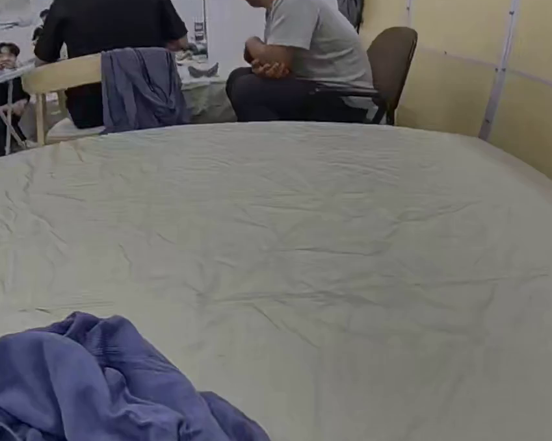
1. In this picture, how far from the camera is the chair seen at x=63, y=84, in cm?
101.6 centimeters.
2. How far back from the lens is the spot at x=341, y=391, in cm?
27.8 centimeters.
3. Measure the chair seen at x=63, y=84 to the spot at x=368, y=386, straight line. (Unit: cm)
120.2 centimeters.
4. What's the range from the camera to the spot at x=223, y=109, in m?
1.916 meters.
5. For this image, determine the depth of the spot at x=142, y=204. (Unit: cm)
56.7 centimeters.
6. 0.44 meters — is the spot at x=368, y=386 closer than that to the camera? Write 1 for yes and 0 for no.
1
